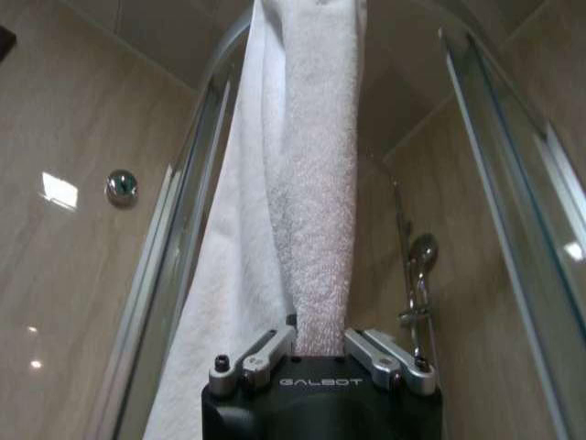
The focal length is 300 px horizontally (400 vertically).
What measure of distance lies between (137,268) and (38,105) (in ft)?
1.599

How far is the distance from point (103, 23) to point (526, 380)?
5.281ft

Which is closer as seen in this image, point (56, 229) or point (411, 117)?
point (56, 229)

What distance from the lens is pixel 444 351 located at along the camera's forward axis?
0.932 m

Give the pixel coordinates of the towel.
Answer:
[317, 165]

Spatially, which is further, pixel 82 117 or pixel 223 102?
pixel 82 117

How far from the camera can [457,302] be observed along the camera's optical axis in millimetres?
942

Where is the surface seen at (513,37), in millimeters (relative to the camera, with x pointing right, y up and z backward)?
(745, 477, -1021)

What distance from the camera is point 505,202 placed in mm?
485

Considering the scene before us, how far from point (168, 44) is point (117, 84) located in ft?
0.717

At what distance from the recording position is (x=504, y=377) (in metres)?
0.779

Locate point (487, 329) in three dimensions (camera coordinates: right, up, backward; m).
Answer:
(0.547, -0.230, -0.847)

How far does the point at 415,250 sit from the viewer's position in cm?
111.4

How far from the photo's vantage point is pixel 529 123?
81.0 centimetres

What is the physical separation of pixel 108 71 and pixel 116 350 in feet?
2.518

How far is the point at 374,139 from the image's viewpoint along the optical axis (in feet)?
4.358

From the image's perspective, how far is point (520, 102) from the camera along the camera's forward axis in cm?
78.5

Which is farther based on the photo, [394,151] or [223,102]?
[394,151]
